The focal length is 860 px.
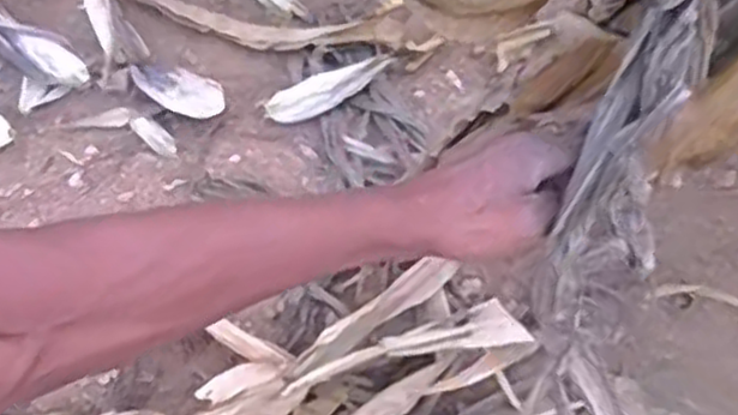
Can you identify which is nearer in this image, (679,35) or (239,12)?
(679,35)

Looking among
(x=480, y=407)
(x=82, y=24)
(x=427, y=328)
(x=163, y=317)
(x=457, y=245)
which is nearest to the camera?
(x=163, y=317)

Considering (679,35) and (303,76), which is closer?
(679,35)

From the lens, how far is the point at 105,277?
0.40 metres

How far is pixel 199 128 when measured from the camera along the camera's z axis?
1515 millimetres

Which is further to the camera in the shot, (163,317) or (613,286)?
(613,286)

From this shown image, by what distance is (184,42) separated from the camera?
5.153ft

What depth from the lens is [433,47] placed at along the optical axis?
5.251 ft

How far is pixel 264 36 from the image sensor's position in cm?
155.0

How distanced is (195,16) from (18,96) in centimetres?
35.2

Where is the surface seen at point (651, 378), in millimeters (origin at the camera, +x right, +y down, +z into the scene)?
(451, 275, 1454)

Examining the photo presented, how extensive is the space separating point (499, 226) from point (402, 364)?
886 millimetres

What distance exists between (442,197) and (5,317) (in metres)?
0.25

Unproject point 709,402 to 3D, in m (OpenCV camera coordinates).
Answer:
(0.547, 0.315, 1.470)

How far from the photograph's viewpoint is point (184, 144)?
1507mm

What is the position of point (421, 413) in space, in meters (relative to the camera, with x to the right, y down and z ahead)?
(0.079, 0.317, 1.358)

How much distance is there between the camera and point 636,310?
146.5cm

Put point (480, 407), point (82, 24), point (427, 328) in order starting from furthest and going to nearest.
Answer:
point (82, 24), point (480, 407), point (427, 328)

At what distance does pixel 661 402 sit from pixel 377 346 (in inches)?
20.88

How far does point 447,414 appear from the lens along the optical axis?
1403mm

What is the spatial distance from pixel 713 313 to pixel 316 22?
84.7 centimetres

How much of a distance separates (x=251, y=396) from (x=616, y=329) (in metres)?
0.62

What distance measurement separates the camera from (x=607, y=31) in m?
0.56
